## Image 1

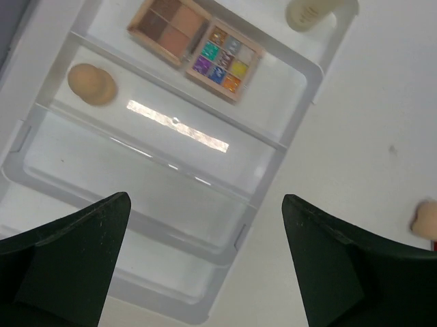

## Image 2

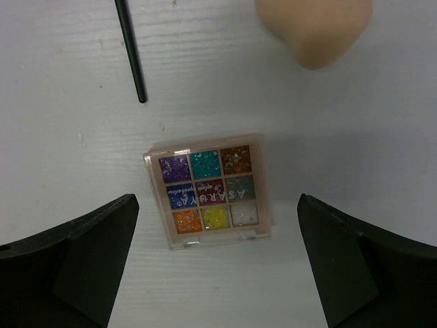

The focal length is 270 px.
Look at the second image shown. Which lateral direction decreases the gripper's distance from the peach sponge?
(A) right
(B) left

(A)

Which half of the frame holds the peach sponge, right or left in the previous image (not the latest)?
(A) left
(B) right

(A)

